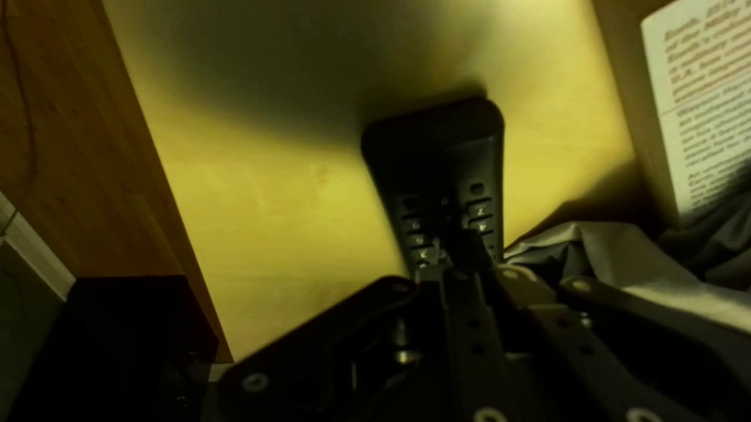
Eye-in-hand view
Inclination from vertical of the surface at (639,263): 3 degrees
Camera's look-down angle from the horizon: 43 degrees
